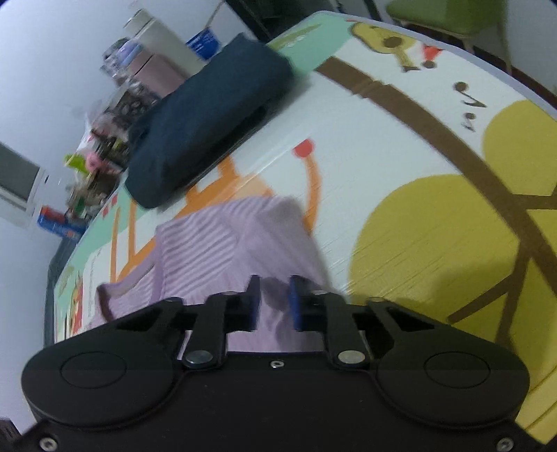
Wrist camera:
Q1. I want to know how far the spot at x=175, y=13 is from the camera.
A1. The camera is 829 mm from the spot at x=175, y=13.

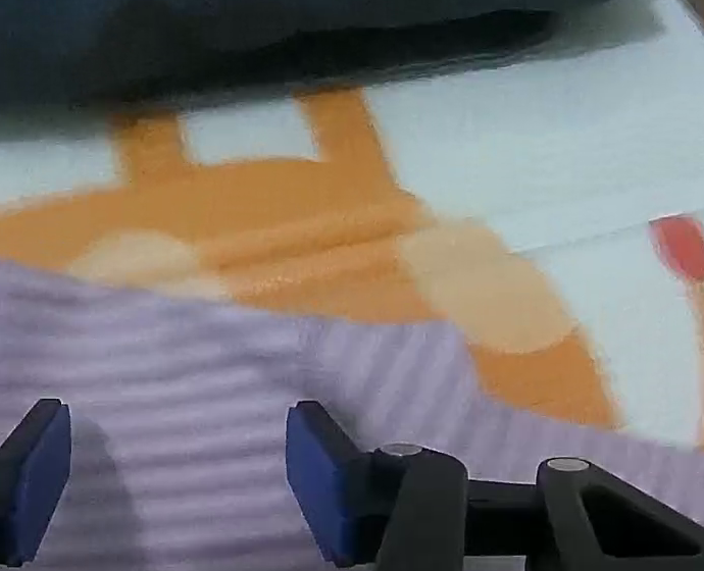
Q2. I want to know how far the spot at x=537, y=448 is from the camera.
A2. The camera is 177 mm from the spot at x=537, y=448.

